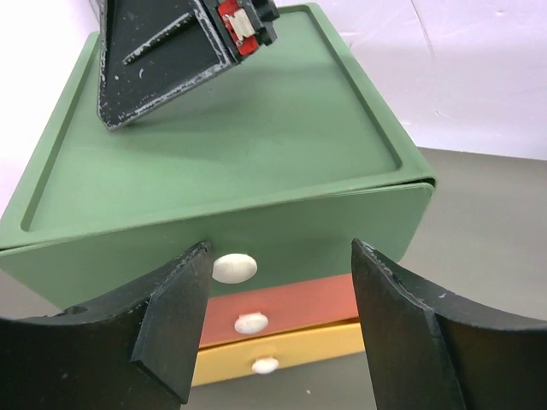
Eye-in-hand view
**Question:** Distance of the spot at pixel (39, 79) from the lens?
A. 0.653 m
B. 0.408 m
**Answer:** B

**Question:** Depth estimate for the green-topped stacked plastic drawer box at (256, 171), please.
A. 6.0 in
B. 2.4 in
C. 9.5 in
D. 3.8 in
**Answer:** A

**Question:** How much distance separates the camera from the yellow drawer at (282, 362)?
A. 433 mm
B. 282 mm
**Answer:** B

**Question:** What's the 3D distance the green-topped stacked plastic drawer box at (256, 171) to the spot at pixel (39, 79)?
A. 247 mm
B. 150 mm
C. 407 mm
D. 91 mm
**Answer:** C

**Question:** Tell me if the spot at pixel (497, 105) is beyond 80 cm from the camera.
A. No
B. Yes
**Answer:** A

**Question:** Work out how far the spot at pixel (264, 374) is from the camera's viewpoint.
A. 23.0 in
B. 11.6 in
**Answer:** B

